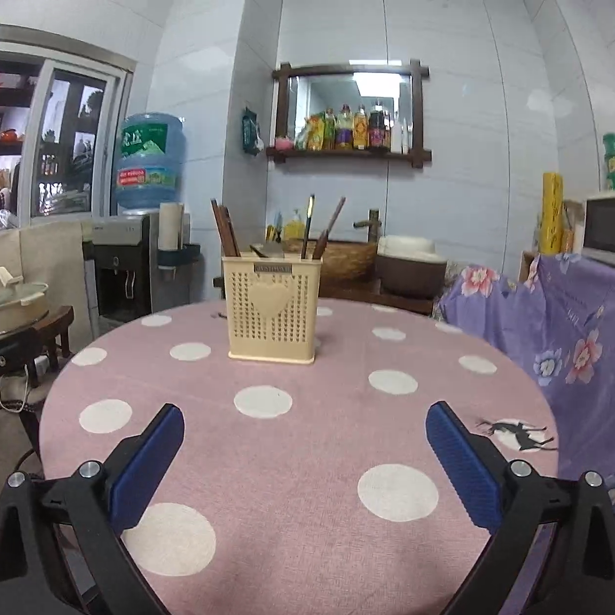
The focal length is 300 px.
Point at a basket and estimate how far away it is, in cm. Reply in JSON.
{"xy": [270, 295], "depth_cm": 42.6}
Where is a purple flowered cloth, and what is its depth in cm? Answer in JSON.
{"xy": [544, 319], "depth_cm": 81.7}
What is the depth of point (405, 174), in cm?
123.2
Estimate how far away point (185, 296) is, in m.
1.222
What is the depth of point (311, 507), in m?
0.207
